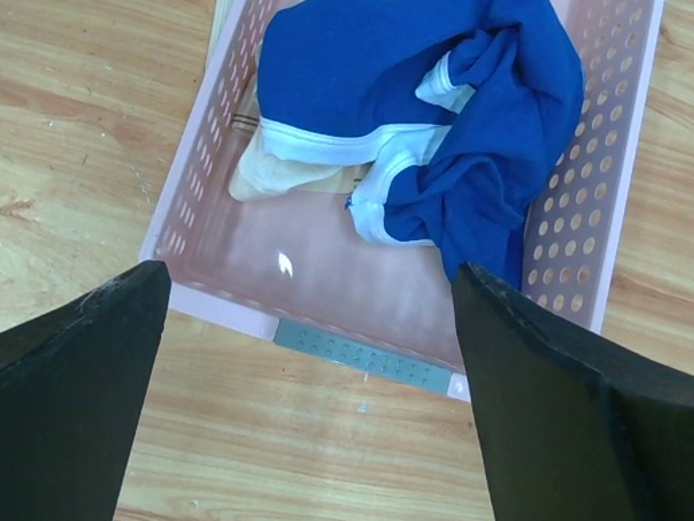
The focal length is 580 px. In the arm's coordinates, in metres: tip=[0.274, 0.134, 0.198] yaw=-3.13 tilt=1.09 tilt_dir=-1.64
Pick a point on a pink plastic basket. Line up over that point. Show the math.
Pink plastic basket: at (273, 262)
Spot straight below the gripper: (275, 305)
Error right in the image ≈ -0.001 m
Error up in the image ≈ 0.024 m
Image right, in the arm's axes = (cos(yaw), sin(yaw)) = (cos(-3.13), sin(-3.13)) = (-1.000, -0.012)
Image up, in the arm's axes = (-sin(yaw), cos(yaw)) = (0.012, -1.000)
Move = error right × image right + error up × image up = -0.001 × (-1.000, -0.012) + 0.024 × (0.012, -1.000) = (0.001, -0.024) m
New position = tip + move = (0.274, 0.134) + (0.001, -0.024) = (0.275, 0.110) m
Length of the move = √(0.001² + (-0.024)²) = 0.024 m
Lined up already (within 0.02 m)? 0.024 ≥ 0.02, so no
